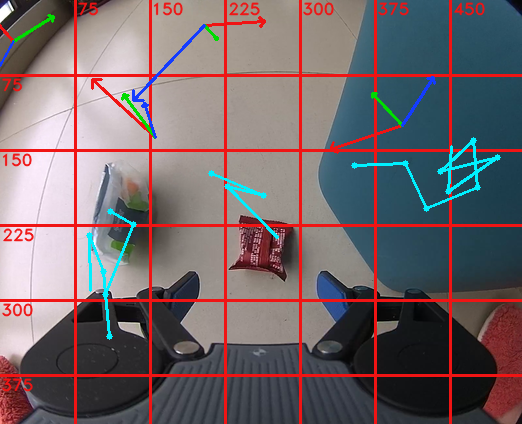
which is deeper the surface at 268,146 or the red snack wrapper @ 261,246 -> surface at 268,146
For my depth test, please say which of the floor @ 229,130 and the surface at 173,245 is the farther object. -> floor @ 229,130
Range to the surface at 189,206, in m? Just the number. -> 0.259
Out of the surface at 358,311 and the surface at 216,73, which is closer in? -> surface at 358,311
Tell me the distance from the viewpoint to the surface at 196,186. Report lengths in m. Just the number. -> 0.266
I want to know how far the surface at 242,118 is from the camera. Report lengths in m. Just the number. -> 0.293
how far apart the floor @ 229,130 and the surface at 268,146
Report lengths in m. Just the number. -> 0.053
